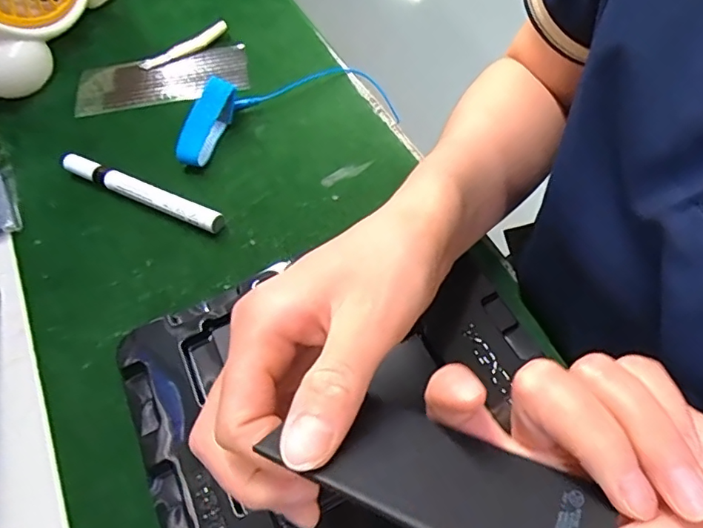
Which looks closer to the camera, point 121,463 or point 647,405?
point 647,405

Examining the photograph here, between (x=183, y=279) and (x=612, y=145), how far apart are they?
0.907ft

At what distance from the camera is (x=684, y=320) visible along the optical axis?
0.202 m

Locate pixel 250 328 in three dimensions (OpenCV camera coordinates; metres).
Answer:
(-0.036, 0.023, 0.192)

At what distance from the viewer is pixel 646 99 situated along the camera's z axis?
0.200m

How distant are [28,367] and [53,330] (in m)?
0.027

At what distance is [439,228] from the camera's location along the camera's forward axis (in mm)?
227

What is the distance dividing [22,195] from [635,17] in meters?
0.417

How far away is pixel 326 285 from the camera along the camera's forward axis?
19.9 centimetres

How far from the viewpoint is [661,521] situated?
0.155 meters

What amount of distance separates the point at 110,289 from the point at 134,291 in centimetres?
1.7

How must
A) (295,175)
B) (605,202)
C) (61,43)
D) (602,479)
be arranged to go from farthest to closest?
1. (61,43)
2. (295,175)
3. (605,202)
4. (602,479)

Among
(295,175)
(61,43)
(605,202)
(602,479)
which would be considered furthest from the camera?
(61,43)

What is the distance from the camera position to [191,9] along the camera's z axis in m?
0.545

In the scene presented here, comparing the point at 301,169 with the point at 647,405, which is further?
the point at 301,169

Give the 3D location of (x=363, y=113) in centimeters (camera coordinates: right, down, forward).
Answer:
(1.0, -12.6, 44.5)

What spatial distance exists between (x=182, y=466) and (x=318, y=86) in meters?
0.324

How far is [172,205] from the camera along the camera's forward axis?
0.386 metres

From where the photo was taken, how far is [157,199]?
0.389 m

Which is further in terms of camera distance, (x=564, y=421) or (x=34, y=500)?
(x=34, y=500)

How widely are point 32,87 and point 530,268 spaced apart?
46.1 cm

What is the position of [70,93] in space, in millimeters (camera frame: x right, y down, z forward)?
(-253, -154, 493)

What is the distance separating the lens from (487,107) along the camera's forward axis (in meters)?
0.337
